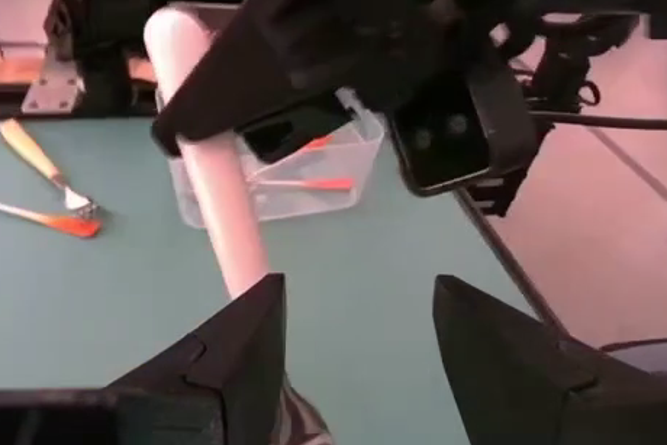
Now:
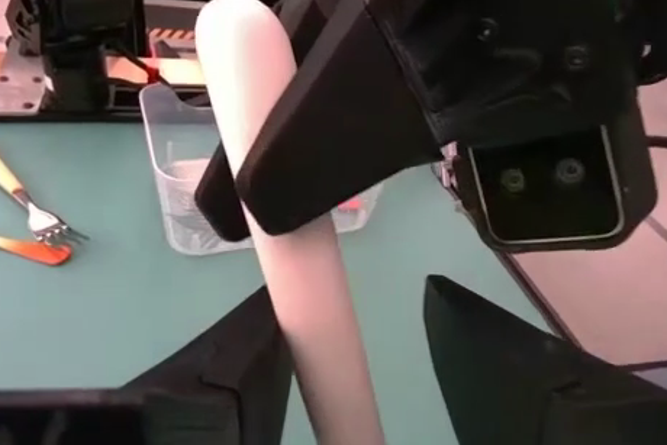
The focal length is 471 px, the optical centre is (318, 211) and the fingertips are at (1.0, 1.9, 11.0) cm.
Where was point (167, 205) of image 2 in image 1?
[179, 185]
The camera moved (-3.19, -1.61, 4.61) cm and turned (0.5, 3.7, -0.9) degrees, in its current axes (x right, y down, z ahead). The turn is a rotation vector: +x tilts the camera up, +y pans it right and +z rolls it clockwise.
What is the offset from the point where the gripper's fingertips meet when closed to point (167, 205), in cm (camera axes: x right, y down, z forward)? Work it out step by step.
Same point in image 1: (179, 185)
Lens distortion: small
Without the rotation = (179, 185) rotated by (-0.5, -3.7, 0.9) degrees = (146, 186)
Parallax in x = 146 - 167 = -21 px
Pixels from centre = 146 - 318 = -172 px
Depth = (focal length · move right - pixels from centre · move ahead) / parallax = (471 · (-3.19) - (-172) · 4.61) / (-21) = (-1502.49 - (-792.92)) / (-21) = -709.57 / (-21) = 33.8 cm
Right of the camera = (x - centre x) · depth / focal length = (167 - 318) · 33.8 / 471 = -10.8 cm
Down from the camera = (y - centre y) · depth / focal length = (205 - 211) · 33.8 / 471 = -0.4 cm
From the fingertips = (right, down, depth) - fingertips = (-10.8, -0.4, 33.8) - (1.0, 1.9, 11.0) = (-11.8, -2.3, 22.8) cm
Would the fingertips close on that exact spot? no
